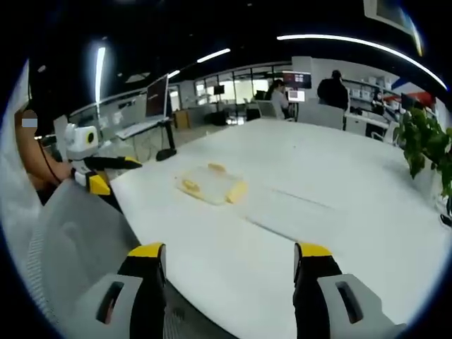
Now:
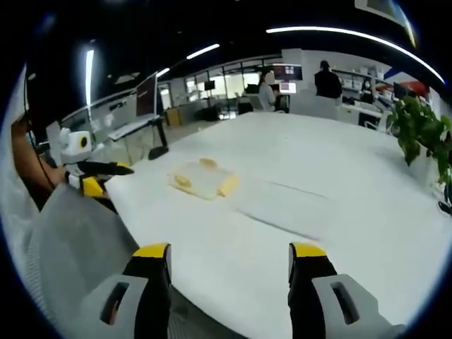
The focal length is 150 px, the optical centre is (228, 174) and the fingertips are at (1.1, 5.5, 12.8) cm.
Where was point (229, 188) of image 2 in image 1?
[236, 195]
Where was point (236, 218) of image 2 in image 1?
[243, 225]
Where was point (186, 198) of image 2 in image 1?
[193, 203]
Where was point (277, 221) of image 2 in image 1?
[285, 230]
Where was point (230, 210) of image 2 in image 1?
[237, 217]
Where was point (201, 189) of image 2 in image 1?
[209, 194]
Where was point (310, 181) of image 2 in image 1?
[316, 191]
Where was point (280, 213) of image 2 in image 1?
[287, 222]
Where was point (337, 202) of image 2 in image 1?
[342, 212]
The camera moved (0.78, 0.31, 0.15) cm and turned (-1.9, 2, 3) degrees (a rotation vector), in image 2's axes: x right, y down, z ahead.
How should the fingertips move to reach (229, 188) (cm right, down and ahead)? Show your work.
Match in image 1: (236, 195)
Lens distortion: small
Without the rotation = (236, 195) rotated by (1.9, -2, -3) degrees = (232, 190)
Disparity in x = 232 - 229 = 3 px, too small to triangulate
Depth ≈ 33.4 cm
Right of the camera = (x - centre x) * depth / focal length = (229 - 228) * 33.4 / 150 = 0.2 cm
Down from the camera = (y - centre y) * depth / focal length = (188 - 174) * 33.4 / 150 = 3.1 cm
From the fingertips = (right, down, depth) - fingertips = (0.2, 3.1, 33.4) - (1.1, 5.5, 12.8) = (-0.9, -2.4, 20.6) cm
Would the fingertips close on that exact spot? no
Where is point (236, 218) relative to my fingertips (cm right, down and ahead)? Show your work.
Match in image 1: (243, 225)
Lens distortion: small
Without the rotation = (243, 225) rotated by (1.9, -2, -3) degrees = (240, 219)
Disparity in x = 240 - 236 = 4 px, too small to triangulate
Depth ≈ 25.8 cm
Right of the camera ≈ 1.4 cm
Down from the camera ≈ 7.8 cm
From the fingertips = (right, down, depth) - fingertips = (1.4, 7.8, 25.8) - (1.1, 5.5, 12.8) = (0.3, 2.3, 13.0) cm
Would the fingertips close on that exact spot? no
